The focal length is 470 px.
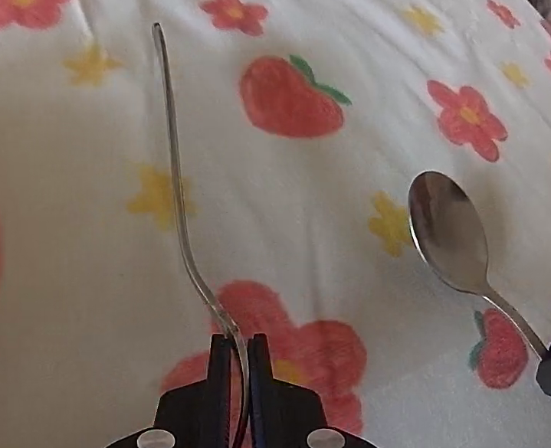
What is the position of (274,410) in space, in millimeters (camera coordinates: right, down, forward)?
(0, 38, 91)

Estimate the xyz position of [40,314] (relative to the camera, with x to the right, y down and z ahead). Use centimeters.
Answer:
(-7.3, 2.8, 13.3)

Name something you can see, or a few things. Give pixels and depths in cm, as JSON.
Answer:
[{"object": "fork", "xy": [174, 161], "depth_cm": 17.3}, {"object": "spoon", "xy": [452, 232], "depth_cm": 18.4}]

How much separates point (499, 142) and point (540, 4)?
151.2 centimetres

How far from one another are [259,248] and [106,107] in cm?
8.3

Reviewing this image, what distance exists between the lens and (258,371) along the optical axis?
10.5 centimetres

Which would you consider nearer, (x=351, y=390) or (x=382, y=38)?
(x=351, y=390)

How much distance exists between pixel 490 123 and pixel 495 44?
0.314 ft

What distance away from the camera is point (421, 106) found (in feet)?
0.76

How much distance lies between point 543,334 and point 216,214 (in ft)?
0.51

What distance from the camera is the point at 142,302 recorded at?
5.71 inches

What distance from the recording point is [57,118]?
0.548 ft

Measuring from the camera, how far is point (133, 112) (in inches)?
7.02

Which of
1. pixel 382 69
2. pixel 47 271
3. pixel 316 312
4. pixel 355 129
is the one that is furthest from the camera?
pixel 382 69

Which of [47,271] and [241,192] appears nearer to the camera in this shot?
[47,271]

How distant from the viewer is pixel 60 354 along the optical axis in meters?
0.13

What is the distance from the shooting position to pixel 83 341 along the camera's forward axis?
0.13 metres

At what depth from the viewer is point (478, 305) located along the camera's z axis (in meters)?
0.18
